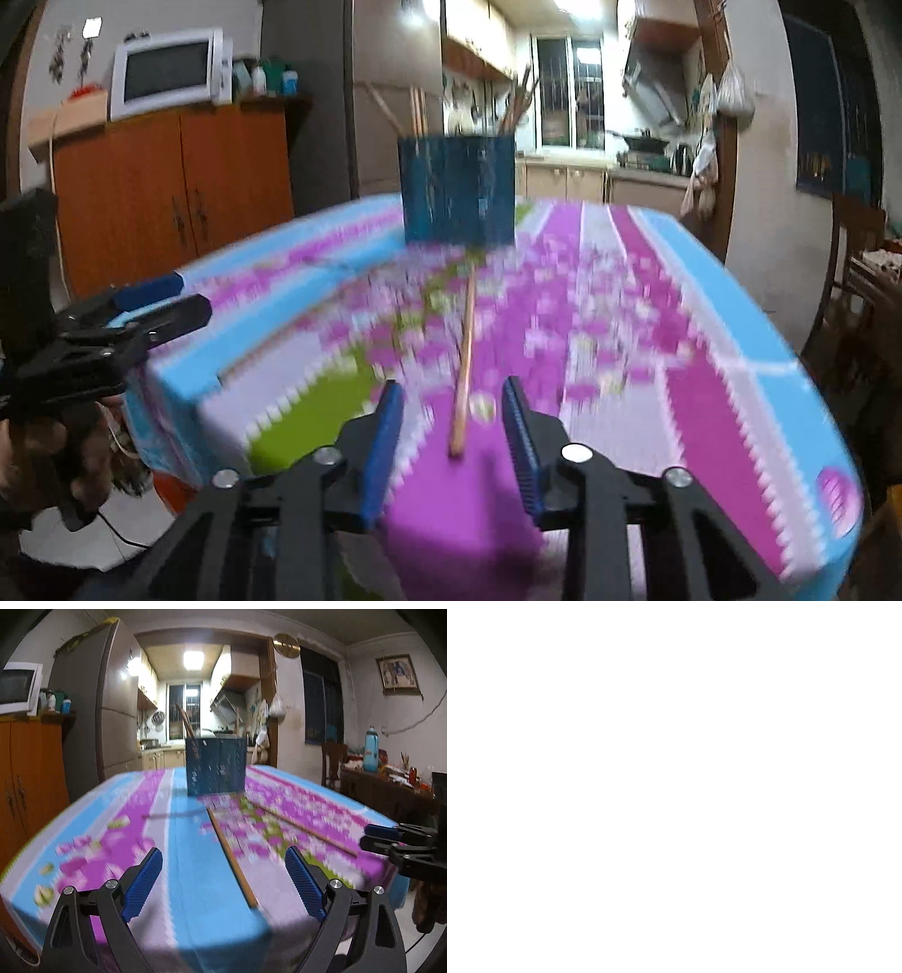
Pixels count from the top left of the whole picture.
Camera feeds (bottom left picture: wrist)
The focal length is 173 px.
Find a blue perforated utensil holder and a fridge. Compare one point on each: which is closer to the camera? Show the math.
Blue perforated utensil holder: pixel (216, 766), depth: about 38.3 cm
Fridge: pixel (111, 716), depth: about 78.9 cm
Depths: 38.3 < 78.9
Answer: blue perforated utensil holder
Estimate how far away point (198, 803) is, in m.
0.367
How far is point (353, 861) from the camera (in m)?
0.164
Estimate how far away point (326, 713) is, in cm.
169.6
